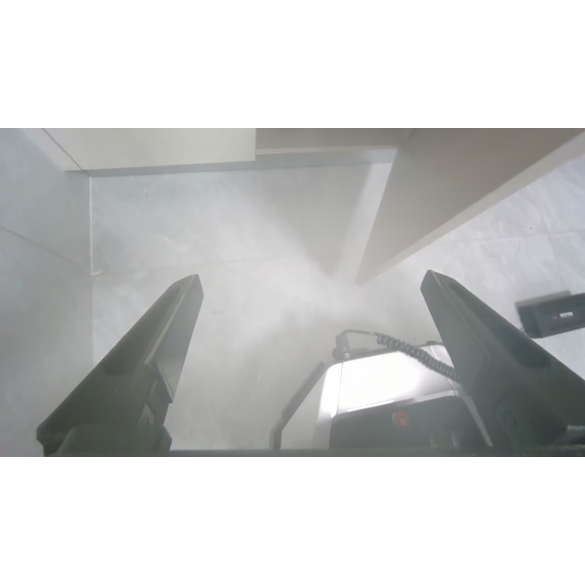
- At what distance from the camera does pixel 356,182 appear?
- The camera is 86.4cm from pixel 356,182.
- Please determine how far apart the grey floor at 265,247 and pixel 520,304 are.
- 75.8cm
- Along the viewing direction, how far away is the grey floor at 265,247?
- Approximately 79.9cm.
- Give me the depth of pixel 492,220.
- Pixel 492,220 sits about 90.5cm away.
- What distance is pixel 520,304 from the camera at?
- Around 85.5cm.
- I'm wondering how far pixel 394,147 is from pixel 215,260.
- Roughly 52.9cm in a straight line.
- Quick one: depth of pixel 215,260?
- 77.3cm from the camera.
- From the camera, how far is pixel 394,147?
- Close to 72.4cm.
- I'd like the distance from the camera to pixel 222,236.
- Around 78.7cm.
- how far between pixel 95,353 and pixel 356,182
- Straight line: 81.8cm.
